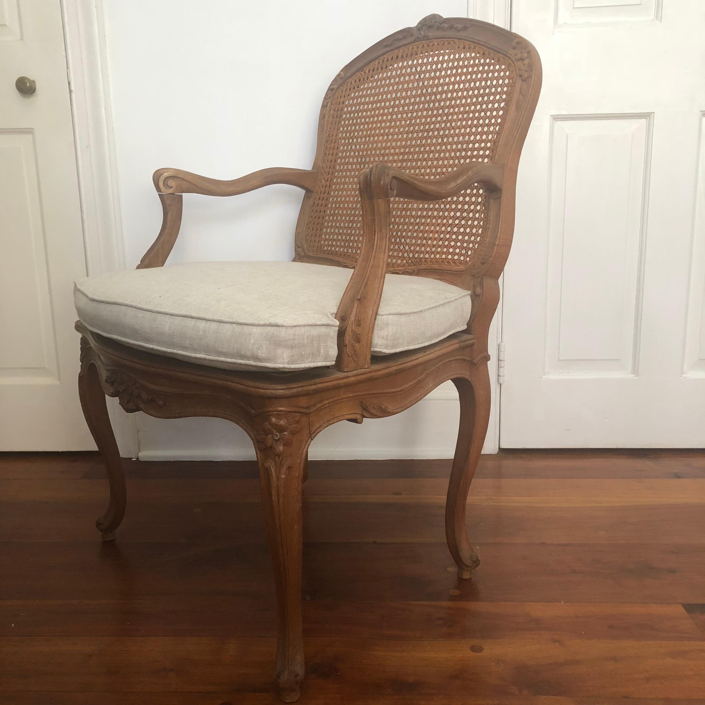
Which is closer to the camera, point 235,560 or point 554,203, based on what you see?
point 235,560

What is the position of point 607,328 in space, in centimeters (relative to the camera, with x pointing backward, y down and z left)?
(-159, -7, -69)

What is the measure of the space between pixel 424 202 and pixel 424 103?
9.4 inches

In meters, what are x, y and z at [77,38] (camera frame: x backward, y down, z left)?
(-1.45, -0.77, 0.68)

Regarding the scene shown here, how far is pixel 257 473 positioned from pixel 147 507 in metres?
0.29

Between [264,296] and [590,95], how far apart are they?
115cm

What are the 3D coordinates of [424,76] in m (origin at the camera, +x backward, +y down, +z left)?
(-1.23, -0.58, -0.15)

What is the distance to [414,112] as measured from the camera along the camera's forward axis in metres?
1.23

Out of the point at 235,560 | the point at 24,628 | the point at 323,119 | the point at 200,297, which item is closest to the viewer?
the point at 200,297

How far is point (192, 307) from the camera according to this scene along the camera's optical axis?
0.78 m

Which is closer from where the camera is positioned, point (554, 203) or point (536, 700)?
point (536, 700)

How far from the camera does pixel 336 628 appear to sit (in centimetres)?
95

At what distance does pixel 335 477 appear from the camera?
1.53m

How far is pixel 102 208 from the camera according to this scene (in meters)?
1.53

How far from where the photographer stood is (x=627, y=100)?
1.48m

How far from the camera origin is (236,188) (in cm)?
127

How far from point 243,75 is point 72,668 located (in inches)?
51.5

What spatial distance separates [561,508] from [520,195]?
785mm

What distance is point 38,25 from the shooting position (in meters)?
1.46

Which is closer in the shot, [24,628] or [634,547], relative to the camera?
[24,628]

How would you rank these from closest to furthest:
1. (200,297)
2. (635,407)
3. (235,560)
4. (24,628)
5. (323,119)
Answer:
(200,297) < (24,628) < (235,560) < (323,119) < (635,407)

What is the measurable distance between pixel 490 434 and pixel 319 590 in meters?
0.76

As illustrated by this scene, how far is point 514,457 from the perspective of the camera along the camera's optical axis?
162 cm
